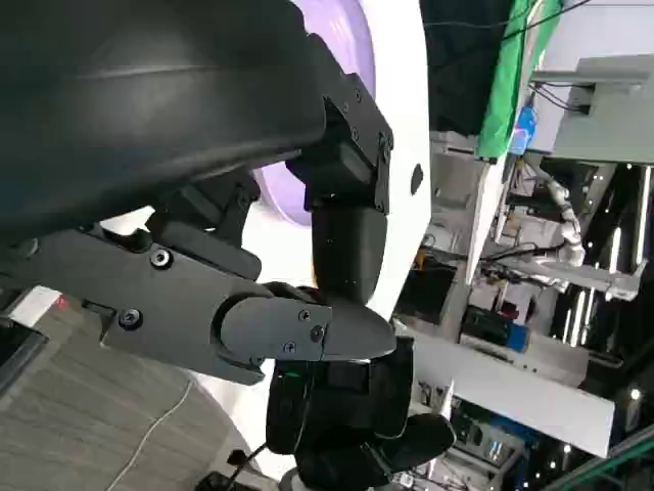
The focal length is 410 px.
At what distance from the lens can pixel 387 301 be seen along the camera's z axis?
0.795m

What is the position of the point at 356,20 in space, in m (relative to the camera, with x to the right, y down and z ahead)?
(0.021, -0.201, 0.355)

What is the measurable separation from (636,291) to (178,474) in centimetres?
214.9

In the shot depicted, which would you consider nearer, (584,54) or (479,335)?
(584,54)

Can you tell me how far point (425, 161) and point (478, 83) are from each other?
10.88 inches

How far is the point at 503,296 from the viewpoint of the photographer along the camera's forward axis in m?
4.267

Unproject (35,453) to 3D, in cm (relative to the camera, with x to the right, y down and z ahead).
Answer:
(-70.6, 49.3, 94.6)

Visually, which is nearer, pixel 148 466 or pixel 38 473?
pixel 38 473

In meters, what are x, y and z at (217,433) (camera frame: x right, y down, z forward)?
(-0.465, 0.754, 1.615)

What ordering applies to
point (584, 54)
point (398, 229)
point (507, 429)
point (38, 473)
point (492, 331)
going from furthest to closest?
point (492, 331), point (507, 429), point (584, 54), point (38, 473), point (398, 229)

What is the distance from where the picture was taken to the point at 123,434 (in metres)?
1.173

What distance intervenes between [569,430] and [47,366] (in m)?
2.437

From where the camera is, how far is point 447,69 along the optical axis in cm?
90.7

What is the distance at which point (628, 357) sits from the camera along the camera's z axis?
3436 millimetres

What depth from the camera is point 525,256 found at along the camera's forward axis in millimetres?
2125

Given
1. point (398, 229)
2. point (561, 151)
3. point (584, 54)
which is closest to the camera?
point (398, 229)

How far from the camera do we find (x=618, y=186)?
4084mm

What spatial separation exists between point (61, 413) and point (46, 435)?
0.053 metres

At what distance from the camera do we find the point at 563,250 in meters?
1.972

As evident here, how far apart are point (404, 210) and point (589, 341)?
3.968 m

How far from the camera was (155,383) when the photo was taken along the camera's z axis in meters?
1.240

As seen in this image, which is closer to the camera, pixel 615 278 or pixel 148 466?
pixel 148 466

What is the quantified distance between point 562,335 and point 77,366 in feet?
13.826
